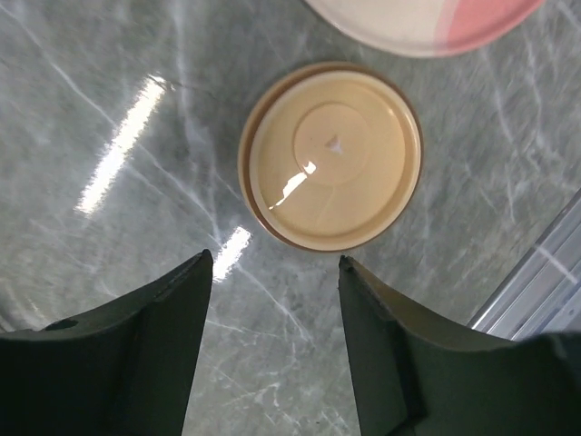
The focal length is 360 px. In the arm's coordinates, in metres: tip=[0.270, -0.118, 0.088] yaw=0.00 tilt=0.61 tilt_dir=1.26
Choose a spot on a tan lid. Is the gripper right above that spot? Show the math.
Tan lid: at (329, 167)
Going straight down, the gripper lands at: (256, 216)
Error right in the picture ≈ 0.044 m
Error up in the picture ≈ 0.028 m
Picture right, in the arm's axes = (cos(yaw), sin(yaw)) = (cos(0.00), sin(0.00)) = (1.000, 0.000)
Picture up, in the arm's axes = (-sin(yaw), cos(yaw)) = (0.000, 1.000)
Move = error right × picture right + error up × picture up = 0.044 × (1.000, 0.000) + 0.028 × (0.000, 1.000) = (0.044, 0.028) m
Target = tip + move = (0.270, -0.118) + (0.044, 0.028) = (0.314, -0.090) m
Length of the move = √(0.044² + 0.028²) = 0.052 m
Lined up (within 0.02 m)? 0.052 ≥ 0.02, so no
